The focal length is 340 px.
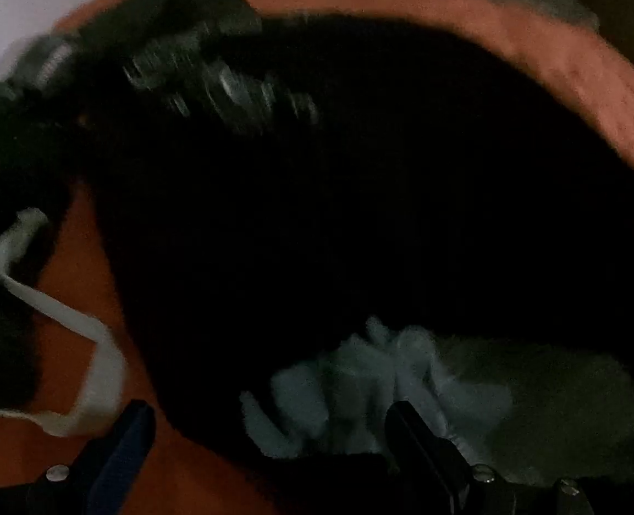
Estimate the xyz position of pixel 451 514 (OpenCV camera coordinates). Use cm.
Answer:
(3.6, 6.0, 6.0)

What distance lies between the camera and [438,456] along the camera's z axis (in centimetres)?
7.9

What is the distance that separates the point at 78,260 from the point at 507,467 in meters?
0.286

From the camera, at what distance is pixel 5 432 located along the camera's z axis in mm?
115

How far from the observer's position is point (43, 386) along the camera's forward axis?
0.134m

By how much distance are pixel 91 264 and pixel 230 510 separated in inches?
6.54

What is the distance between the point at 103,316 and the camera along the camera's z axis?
0.161m

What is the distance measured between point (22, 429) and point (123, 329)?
0.306 ft

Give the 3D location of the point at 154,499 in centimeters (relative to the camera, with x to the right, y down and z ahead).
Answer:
(-7.4, 11.2, 11.4)

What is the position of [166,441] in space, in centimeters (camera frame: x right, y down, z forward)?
(-7.1, 8.6, 13.2)

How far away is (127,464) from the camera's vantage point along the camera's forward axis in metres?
0.069

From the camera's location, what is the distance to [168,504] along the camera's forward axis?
114mm

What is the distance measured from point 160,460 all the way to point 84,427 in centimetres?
4.2

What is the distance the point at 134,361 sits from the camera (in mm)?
150

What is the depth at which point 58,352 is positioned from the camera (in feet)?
0.482

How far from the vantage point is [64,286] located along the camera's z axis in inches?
6.57

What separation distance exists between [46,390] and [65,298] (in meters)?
0.058
